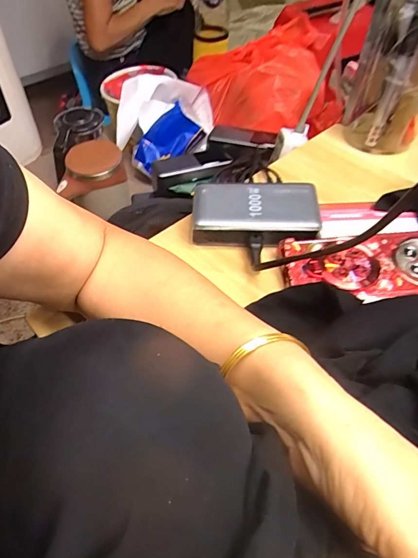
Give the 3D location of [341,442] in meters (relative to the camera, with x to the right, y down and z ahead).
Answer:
(0.057, 0.073, 0.167)

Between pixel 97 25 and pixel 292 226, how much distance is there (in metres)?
1.156

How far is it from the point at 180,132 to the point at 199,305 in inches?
22.67

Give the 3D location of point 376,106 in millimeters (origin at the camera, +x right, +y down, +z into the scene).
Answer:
(193, -197, 539)

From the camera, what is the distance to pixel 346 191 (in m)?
0.492

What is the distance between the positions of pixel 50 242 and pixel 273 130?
0.594m

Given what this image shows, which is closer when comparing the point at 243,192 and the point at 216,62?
the point at 243,192

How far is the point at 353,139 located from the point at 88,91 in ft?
3.884

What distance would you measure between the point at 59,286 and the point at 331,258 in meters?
0.258

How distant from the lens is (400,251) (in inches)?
16.22

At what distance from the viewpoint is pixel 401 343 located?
28.9 cm

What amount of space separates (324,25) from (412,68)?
1.212 m

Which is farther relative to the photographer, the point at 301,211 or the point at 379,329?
the point at 301,211

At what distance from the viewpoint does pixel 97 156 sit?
62.4 cm

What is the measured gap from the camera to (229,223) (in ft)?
1.362

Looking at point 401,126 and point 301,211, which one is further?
point 401,126

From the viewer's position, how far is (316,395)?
0.185m

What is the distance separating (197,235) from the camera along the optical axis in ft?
1.370

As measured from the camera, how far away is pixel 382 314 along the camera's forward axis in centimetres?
31.2

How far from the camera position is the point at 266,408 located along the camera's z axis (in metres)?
0.200

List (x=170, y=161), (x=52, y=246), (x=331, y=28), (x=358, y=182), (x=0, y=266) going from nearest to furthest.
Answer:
(x=0, y=266) → (x=52, y=246) → (x=358, y=182) → (x=170, y=161) → (x=331, y=28)

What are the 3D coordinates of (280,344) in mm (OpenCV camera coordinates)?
(37, 38, 212)

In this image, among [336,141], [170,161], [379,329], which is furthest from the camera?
[170,161]
